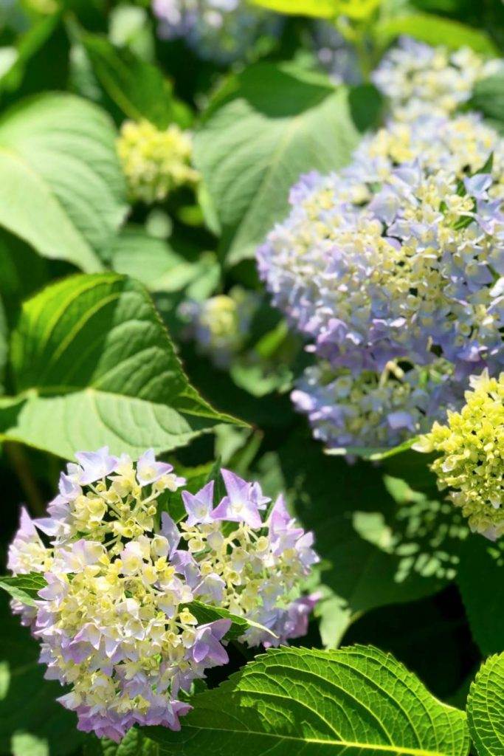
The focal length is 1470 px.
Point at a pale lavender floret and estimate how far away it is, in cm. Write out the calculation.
Position in the image: (238, 502)
Endpoints: (225, 469), (251, 527)
Span in the image = √((251 - 225)² + (527 - 469)²) = 64 px
Real span ≈ 2.6 cm
Distance = focal length · real span / span in the image = 1470 · 2.6 / 64 = 59.7 cm
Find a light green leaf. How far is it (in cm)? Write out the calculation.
Position in the image: (274, 145)
Endpoints: (215, 210), (328, 80)
Span in the image = √((328 - 215)² + (210 - 80)²) = 172 px
Real span ≈ 9.7 cm
Distance = focal length · real span / span in the image = 1470 · 9.7 / 172 = 82.9 cm
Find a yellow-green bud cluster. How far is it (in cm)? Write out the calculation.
Position in the image: (155, 159)
Endpoints: (130, 121), (173, 189)
Span in the image = √((173 - 130)² + (189 - 121)²) = 80 px
Real span ≈ 4.7 cm
Distance = focal length · real span / span in the image = 1470 · 4.7 / 80 = 86.4 cm
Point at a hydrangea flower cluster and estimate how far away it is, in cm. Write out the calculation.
Position in the image: (153, 585)
Endpoints: (32, 633), (300, 528)
Span in the image = √((300 - 32)² + (633 - 528)²) = 288 px
Real span ≈ 11.5 cm
Distance = focal length · real span / span in the image = 1470 · 11.5 / 288 = 58.7 cm
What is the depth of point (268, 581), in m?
0.61
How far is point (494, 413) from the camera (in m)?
0.60
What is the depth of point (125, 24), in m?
1.00
